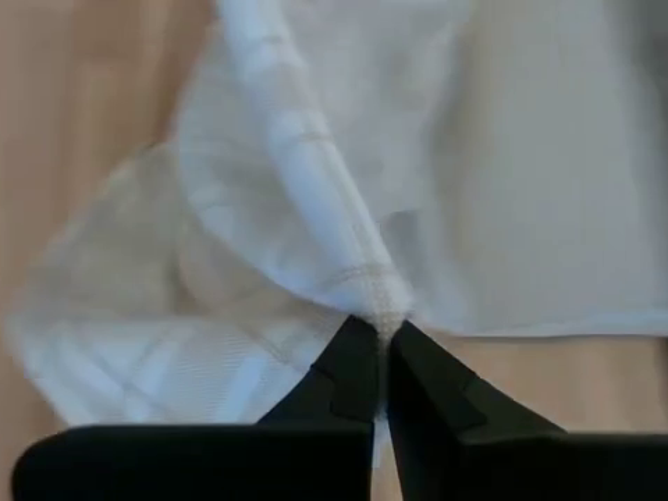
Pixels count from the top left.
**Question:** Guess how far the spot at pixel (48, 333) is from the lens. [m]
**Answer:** approx. 0.281 m

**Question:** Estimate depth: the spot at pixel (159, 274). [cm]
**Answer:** approx. 30.5 cm

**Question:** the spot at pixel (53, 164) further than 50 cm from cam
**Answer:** no

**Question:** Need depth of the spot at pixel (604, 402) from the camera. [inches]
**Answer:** approx. 17.4 in

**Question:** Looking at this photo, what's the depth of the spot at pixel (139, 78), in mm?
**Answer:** approx. 341 mm

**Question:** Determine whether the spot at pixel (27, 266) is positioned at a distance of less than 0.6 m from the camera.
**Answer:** yes

